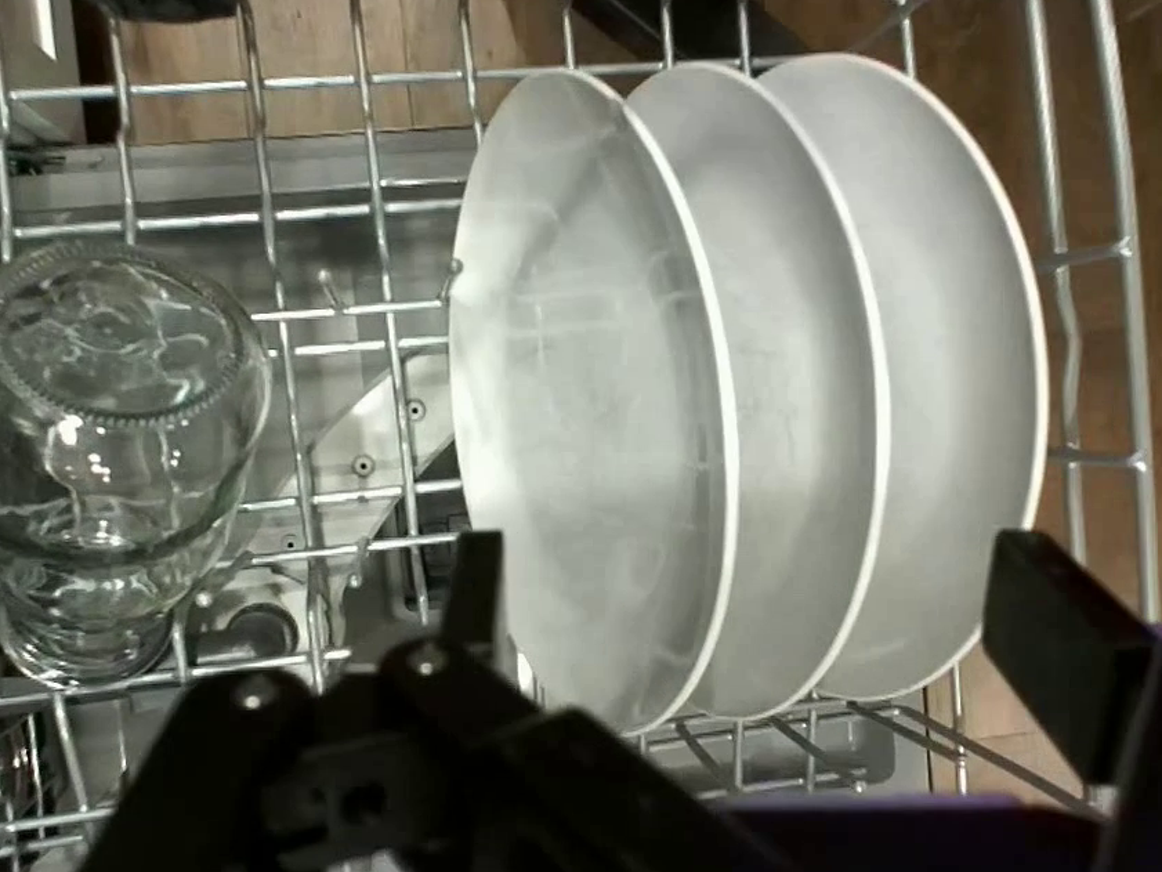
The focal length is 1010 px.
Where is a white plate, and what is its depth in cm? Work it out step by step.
Position in the image: (760, 196)
Edges: (740, 73), (804, 693)
Span in the image = √((804 - 740)² + (693 - 73)²) = 623 px
Actual span ≈ 16.3 cm
Distance = focal length × actual span / span in the image = 1010 × 16.3 / 623 = 26.4 cm
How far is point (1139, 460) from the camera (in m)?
0.284
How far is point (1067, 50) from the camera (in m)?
1.035
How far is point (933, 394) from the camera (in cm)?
27.1
